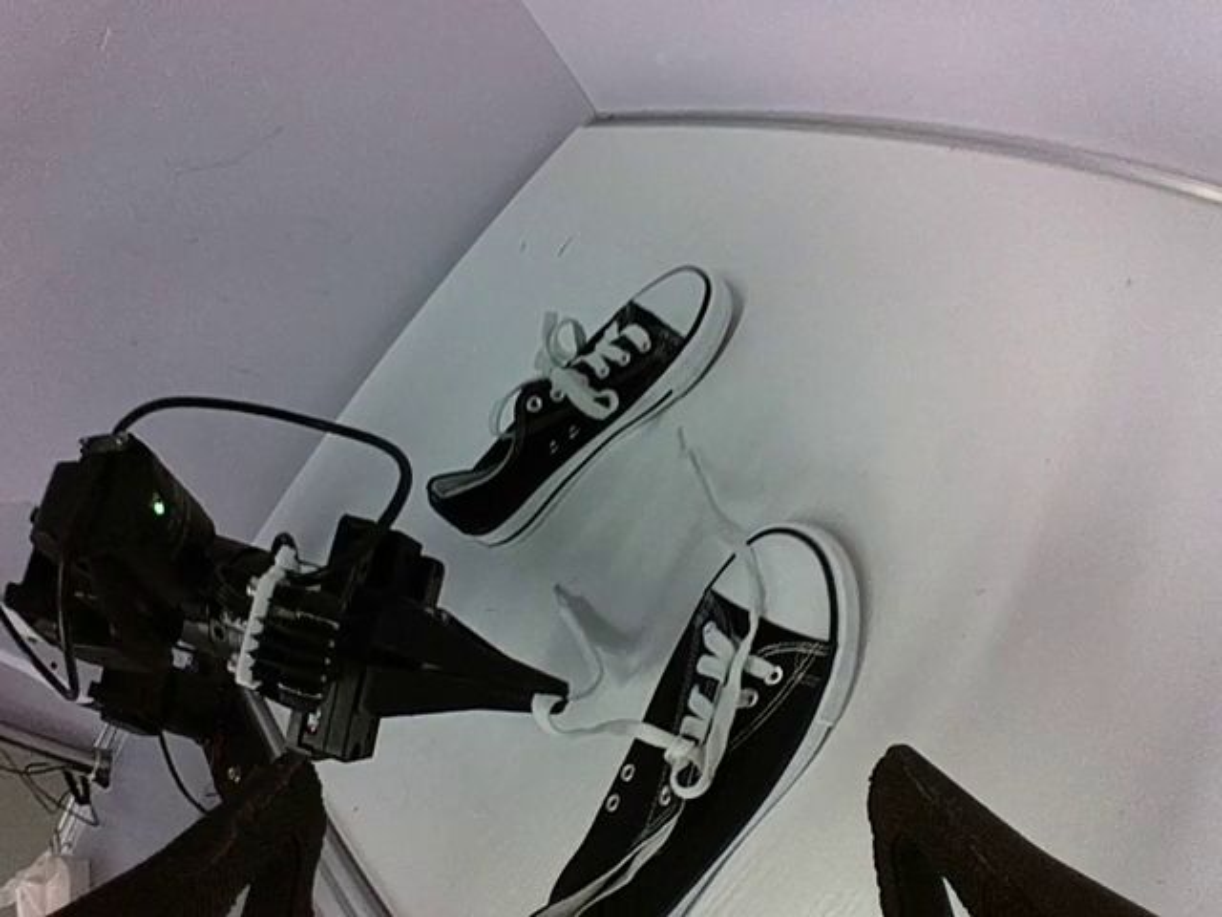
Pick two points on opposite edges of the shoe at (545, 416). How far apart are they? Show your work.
Actual size ≈ 24.5 cm
Edge pixels: (437, 513), (706, 274)
Size in pixels = sqrt((706 - 437)^2 + (513 - 274)^2) = 360 px
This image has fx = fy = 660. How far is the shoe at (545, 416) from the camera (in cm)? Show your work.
Distance from the camera = focal length * actual size / size in pixels = 660 * 24.5 / 360 = 44.9 cm
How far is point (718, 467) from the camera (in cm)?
40.9
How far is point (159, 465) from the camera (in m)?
0.213
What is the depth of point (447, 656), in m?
0.240
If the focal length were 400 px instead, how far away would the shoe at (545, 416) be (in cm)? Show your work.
Distance from the camera = focal length * actual size / size in pixels = 400 * 24.5 / 360 = 27.2 cm
